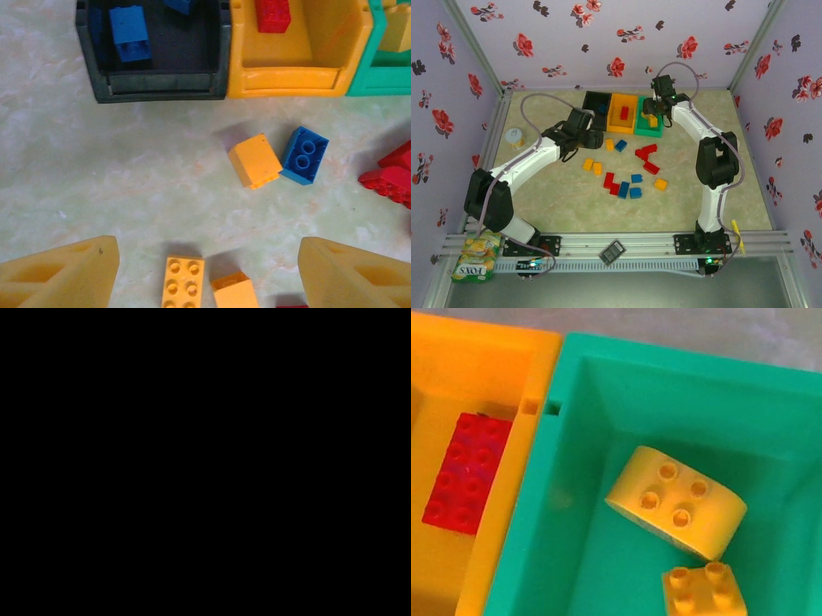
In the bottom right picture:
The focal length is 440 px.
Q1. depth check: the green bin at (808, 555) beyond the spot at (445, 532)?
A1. no

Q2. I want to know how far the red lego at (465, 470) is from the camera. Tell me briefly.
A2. 23.5 cm or so.

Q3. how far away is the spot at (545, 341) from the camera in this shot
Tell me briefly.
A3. About 18.8 cm.

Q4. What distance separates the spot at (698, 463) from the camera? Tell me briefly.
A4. Around 23.1 cm.

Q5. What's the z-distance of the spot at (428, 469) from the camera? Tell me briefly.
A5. About 26.3 cm.

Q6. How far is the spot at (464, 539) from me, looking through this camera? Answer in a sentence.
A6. That's 24.7 cm.

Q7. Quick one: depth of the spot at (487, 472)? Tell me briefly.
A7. 23.3 cm, roughly.

